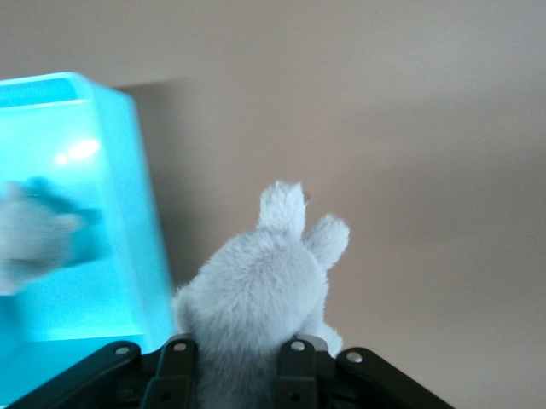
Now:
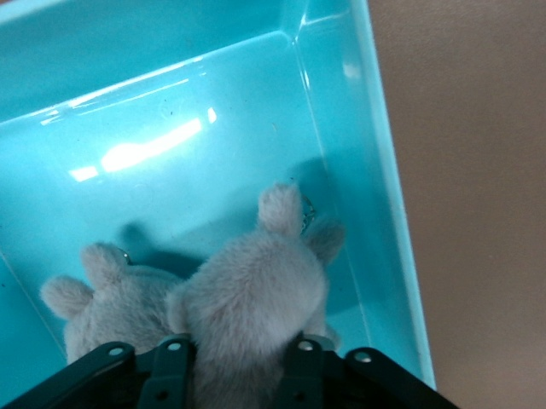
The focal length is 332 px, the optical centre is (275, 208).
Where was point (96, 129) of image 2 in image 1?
[23, 123]
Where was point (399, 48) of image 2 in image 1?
[177, 113]
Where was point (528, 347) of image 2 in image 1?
hidden
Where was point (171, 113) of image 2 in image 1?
[63, 123]
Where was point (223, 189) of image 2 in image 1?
[86, 167]
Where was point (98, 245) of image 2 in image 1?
[11, 183]
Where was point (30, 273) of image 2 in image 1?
out of view
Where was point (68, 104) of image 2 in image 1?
[10, 108]
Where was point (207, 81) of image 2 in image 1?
[83, 111]
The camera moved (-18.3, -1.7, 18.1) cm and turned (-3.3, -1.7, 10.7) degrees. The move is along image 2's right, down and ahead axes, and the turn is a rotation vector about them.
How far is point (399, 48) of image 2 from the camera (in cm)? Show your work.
Match in image 1: (177, 113)
Lens distortion: small
With the camera's turn undone = (177, 113) rotated by (3.3, 1.7, -10.7) degrees = (168, 112)
Disparity in x = 168 - 399 = -231 px
Pixels from centre = 168 - 275 = -107 px
Depth = (focal length * move right - pixels from centre * move ahead) / disparity = (332 * (-18.3) - (-107) * 18.1) / (-231) = (-6075.6 - (-1936.7)) / (-231) = -4138.9 / (-231) = 17.9 cm
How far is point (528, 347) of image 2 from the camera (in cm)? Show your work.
Match in image 1: hidden, so can't triangulate
Depth by eye: about 24.2 cm
